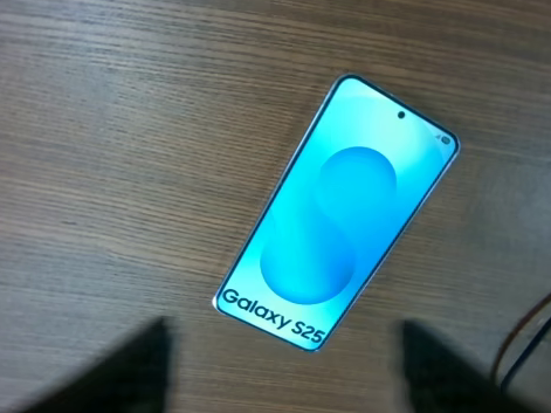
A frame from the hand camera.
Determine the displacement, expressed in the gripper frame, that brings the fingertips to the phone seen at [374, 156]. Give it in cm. Right by 4.2 centimeters, then up by 0.9 centimeters, then forward by 11.4 centimeters.
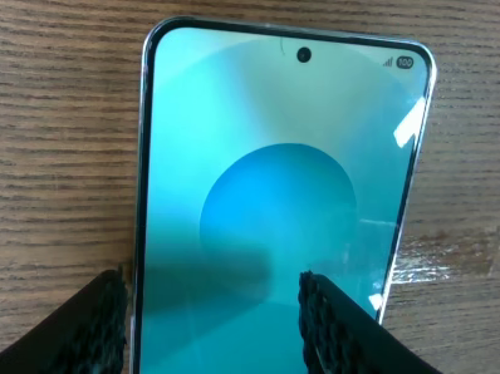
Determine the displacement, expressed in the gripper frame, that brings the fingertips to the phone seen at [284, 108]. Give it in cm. Right by 1.6 centimeters, then up by 3.9 centimeters, then forward by 1.9 centimeters.
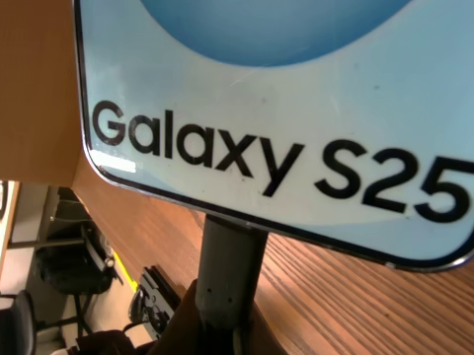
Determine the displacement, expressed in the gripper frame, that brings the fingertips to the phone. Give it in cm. Right by 1.4 centimeters, then up by 6.0 centimeters, then back by 3.1 centimeters.
